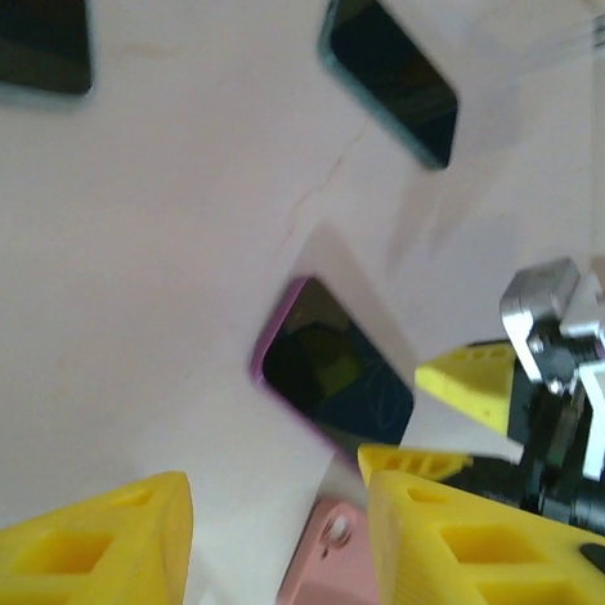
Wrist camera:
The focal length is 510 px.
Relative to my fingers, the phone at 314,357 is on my right.
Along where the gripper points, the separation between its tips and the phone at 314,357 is 178 millimeters.
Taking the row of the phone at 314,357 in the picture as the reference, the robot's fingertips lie below it.
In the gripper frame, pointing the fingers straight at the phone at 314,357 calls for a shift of 22 millimeters to the right and 78 millimeters down.
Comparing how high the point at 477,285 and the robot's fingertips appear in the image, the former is higher.
